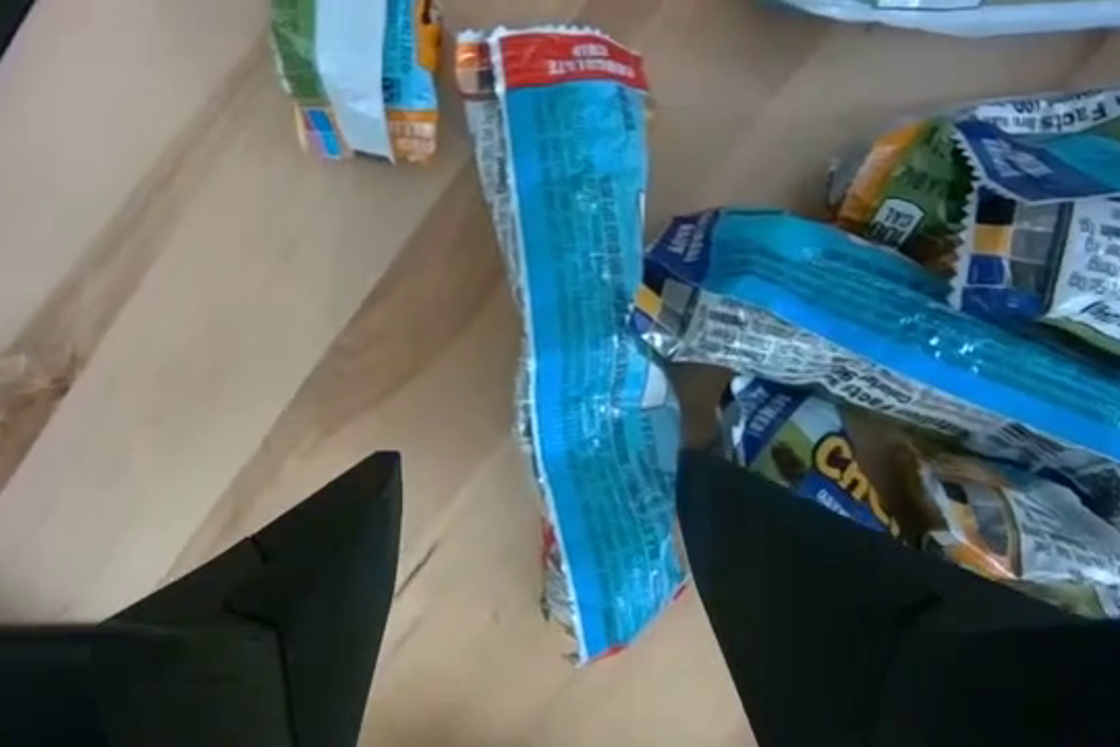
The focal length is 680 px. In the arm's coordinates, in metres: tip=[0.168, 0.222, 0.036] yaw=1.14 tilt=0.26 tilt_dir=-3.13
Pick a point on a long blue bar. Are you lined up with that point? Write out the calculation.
Long blue bar: pixel (581, 353)
Where the gripper would land: (558, 451)
Offset right in the picture ~ 0.004 m
Offset up in the picture ~ 0.020 m
Picture right, in the arm's axes = (cos(yaw), sin(yaw)) = (cos(1.14), sin(1.14)) = (0.418, 0.909)
Picture up, in the arm's axes = (-sin(yaw), cos(yaw)) = (-0.909, 0.418)
Move = offset right * picture right + offset up * picture up = 0.004 * (0.418, 0.909) + 0.020 * (-0.909, 0.418) = (-0.017, 0.012) m
Target = tip + move = (0.168, 0.222) + (-0.017, 0.012) = (0.151, 0.234) m
Length of the move = sqrt((-0.017)**2 + 0.012**2) = 0.021 m
Lined up (within 0.02 m)? 0.021 >= 0.02, so no
